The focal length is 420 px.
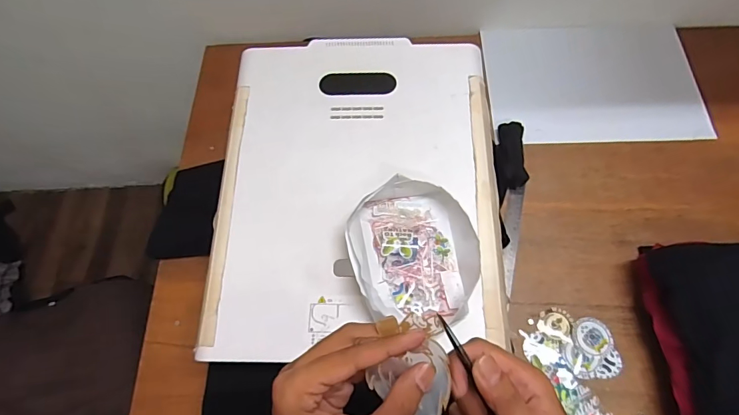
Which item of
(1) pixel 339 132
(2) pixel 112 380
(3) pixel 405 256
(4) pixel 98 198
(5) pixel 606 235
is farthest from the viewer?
(4) pixel 98 198

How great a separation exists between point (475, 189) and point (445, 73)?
0.205 meters

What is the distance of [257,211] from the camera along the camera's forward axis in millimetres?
611

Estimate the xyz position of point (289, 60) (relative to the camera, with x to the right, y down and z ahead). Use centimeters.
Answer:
(-13.2, -24.3, 69.9)

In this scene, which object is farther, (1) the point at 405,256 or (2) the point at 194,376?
(2) the point at 194,376

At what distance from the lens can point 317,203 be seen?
612 millimetres

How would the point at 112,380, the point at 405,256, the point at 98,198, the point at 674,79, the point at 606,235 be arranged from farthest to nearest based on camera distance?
the point at 98,198, the point at 112,380, the point at 674,79, the point at 606,235, the point at 405,256

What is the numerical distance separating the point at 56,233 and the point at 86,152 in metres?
0.347

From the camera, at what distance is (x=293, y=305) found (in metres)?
0.559

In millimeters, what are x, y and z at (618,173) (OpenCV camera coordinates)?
(460, -62, 781)

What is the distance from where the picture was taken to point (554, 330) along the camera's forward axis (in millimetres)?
686

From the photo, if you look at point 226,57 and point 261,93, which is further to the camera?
point 226,57

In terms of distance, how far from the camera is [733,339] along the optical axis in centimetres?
59.8

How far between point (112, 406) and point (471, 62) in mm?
1061

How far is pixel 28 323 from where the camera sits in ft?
3.093

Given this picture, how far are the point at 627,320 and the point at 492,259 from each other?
1.002ft

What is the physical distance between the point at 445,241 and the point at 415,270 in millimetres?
57

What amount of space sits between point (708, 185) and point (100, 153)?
199.9 cm

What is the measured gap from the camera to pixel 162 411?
64.7cm

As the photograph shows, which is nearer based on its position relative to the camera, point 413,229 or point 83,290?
point 413,229

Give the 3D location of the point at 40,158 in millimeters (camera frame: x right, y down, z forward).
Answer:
(-1385, -206, 1780)

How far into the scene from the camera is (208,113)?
0.893 metres

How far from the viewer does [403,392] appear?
0.265 metres
